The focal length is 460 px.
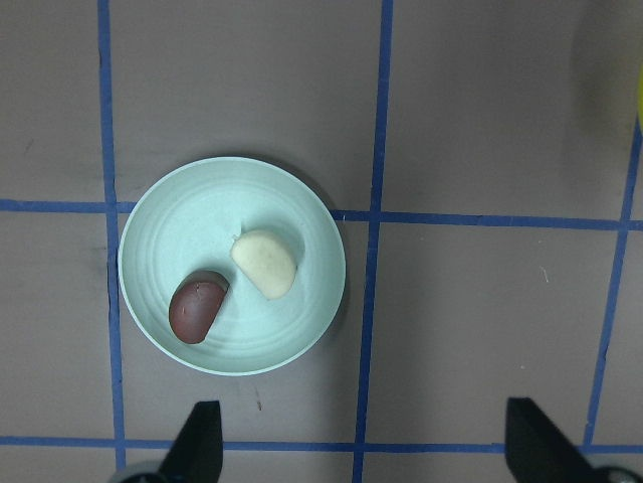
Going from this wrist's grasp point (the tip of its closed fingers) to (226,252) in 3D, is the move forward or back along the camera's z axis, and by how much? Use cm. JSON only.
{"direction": "forward", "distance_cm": 27.3}

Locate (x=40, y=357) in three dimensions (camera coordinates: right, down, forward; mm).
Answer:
(-276, 113, 448)

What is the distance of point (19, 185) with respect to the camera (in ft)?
1.37

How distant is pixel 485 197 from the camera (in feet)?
1.43

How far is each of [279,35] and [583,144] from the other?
0.29m

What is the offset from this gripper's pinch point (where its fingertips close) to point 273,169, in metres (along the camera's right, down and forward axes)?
(-0.057, -0.119, 0.238)

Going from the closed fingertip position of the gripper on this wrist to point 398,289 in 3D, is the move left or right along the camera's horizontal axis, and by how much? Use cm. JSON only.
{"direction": "right", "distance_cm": 5.8}

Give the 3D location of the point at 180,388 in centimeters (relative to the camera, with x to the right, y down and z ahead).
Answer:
(-14.4, 14.7, 46.0)

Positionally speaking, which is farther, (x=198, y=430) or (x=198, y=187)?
(x=198, y=187)

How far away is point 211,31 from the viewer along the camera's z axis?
40.0 centimetres

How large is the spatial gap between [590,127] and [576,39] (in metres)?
0.08

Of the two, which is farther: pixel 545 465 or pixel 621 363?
pixel 621 363

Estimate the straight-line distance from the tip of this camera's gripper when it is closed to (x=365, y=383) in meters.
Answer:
0.32

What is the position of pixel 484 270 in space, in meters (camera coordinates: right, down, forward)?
(0.154, 0.028, 0.450)

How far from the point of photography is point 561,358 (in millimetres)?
470

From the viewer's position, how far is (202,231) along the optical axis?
1.406 ft

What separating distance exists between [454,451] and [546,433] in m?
0.41

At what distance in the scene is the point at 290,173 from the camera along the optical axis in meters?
0.43

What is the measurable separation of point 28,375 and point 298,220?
30.5 cm

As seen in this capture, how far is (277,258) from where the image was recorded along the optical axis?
1.307 ft

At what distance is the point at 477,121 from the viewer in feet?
1.39

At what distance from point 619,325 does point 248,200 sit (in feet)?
1.27

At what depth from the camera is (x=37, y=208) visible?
16.60 inches

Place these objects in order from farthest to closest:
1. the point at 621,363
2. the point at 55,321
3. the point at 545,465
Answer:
1. the point at 621,363
2. the point at 55,321
3. the point at 545,465

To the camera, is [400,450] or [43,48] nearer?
[43,48]

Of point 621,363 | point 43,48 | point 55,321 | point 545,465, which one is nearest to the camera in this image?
point 545,465

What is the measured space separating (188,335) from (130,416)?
132mm
